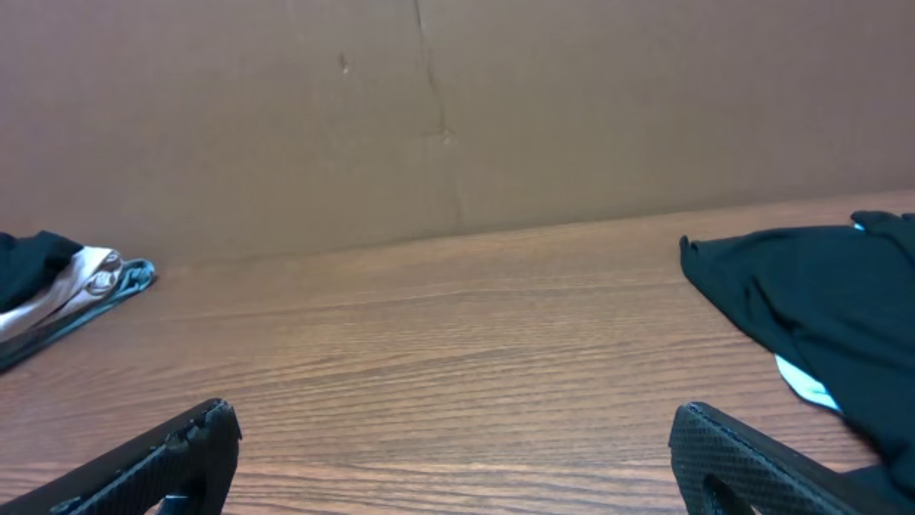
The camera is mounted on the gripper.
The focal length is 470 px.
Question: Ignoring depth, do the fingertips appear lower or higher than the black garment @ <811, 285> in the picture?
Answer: The fingertips are lower in the picture.

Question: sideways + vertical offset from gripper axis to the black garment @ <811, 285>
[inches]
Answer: In the tool frame, pointing the fingers straight at the black garment @ <811, 285> calls for a shift of 11.5 in to the right and 4.2 in down.

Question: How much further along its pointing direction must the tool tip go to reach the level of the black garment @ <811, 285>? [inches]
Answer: In the gripper's forward direction, the gap from the tips to the black garment @ <811, 285> measures 10.3 in.

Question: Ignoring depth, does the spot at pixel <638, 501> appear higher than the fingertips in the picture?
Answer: No.

